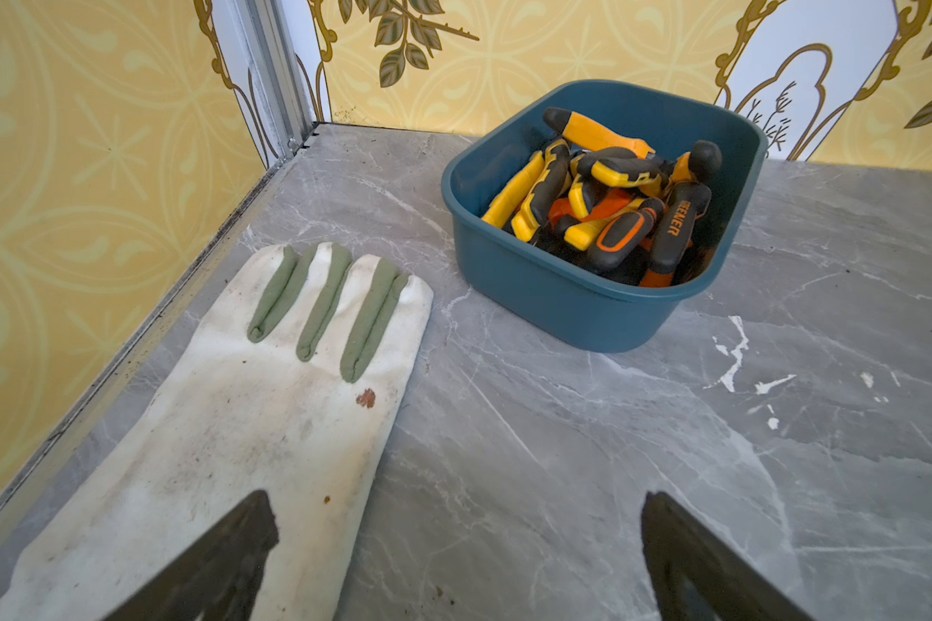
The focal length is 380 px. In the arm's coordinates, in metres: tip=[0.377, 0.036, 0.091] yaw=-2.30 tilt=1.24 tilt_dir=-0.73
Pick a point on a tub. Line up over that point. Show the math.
Tub: at (550, 300)
Going straight down, the gripper lands at: (449, 580)
Offset right in the image ~ 0.056 m
Offset up in the image ~ 0.116 m
Image right, in the arm's axes = (cos(yaw), sin(yaw)) = (cos(-2.30), sin(-2.30)) = (-0.666, -0.746)
Image up, in the arm's axes = (-sin(yaw), cos(yaw)) = (0.746, -0.666)
Move = offset right * image right + offset up * image up = 0.056 * (-0.666, -0.746) + 0.116 * (0.746, -0.666) = (0.049, -0.119) m
New position = tip + move = (0.377, 0.036) + (0.049, -0.119) = (0.426, -0.083) m
Length of the move = sqrt(0.049**2 + (-0.119)**2) = 0.129 m
Lined up before moving (within 0.02 m)? 0.129 >= 0.02, so no
